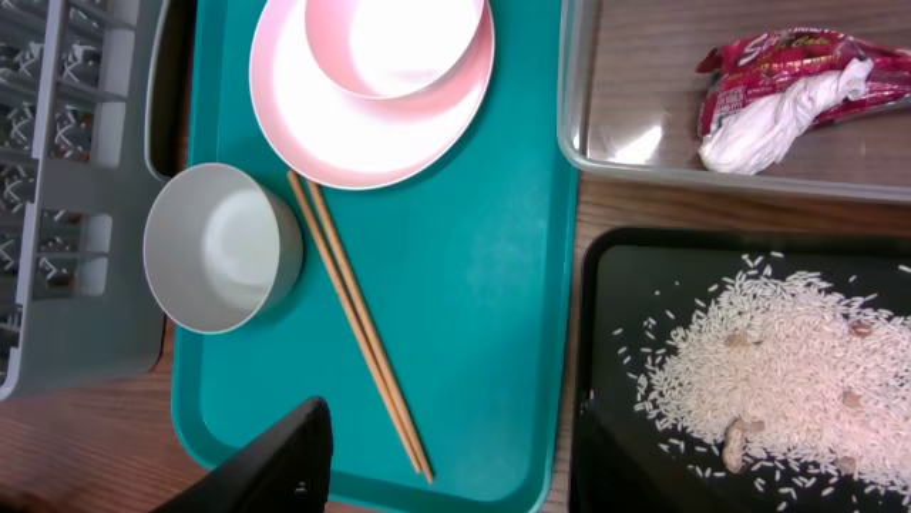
With respect to the fingers, the black tray at (628, 478) is located on the right.
The teal tray at (457, 237) lies ahead of the gripper tips, along the gripper axis, by 23cm.
